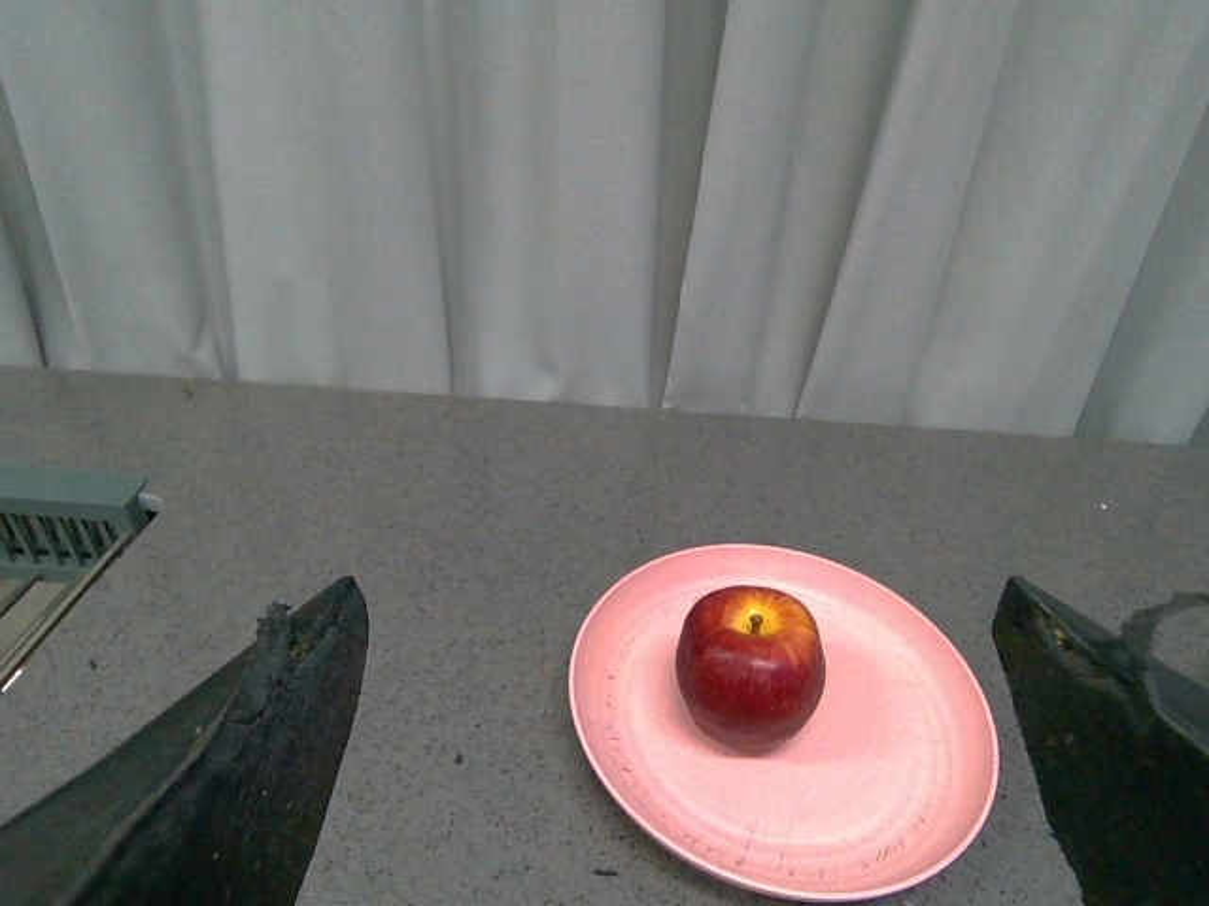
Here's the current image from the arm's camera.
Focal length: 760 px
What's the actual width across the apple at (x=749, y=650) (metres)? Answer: about 0.072m
